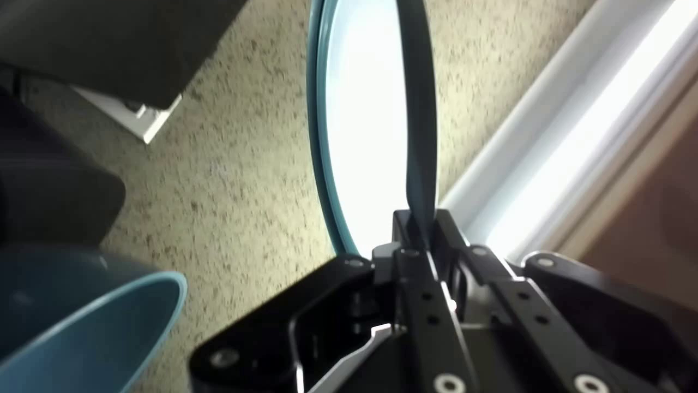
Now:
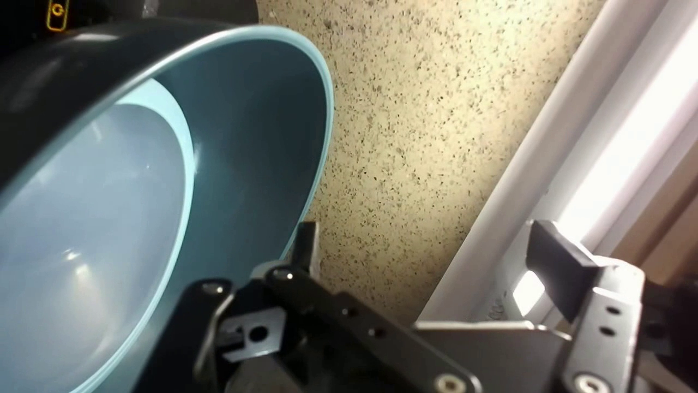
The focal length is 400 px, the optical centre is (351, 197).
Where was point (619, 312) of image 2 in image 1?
on the gripper
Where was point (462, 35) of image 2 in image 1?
[304, 241]
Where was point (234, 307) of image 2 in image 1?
on the gripper
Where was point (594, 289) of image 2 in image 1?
on the gripper
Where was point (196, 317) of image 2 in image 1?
on the gripper
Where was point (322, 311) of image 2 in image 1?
on the gripper
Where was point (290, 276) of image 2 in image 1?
on the gripper
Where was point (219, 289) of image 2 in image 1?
on the gripper
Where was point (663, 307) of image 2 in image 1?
on the gripper
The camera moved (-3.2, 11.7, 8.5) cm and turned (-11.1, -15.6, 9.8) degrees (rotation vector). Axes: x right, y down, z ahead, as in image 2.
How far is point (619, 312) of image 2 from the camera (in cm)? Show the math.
Same point in image 1: it moves with the camera, so can't triangulate
Depth ≈ 9.2 cm
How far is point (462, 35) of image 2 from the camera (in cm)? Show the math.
Same point in image 1: (304, 241)
Lens distortion: small
Without the rotation = (304, 241) rotated by (11.1, 15.6, -9.8) degrees = (415, 161)
Disparity in y = 161 − 35 = 126 px
Pixels from centre = 161 − 197 = -36 px
Depth = (focal length × move down − pixels from centre × move ahead) ÷ disparity = (400 × 11.7 − (-36) × 8.5) ÷ 126 = (4680 − (-306)) ÷ 126 = 4986 ÷ 126 = 39.6 cm
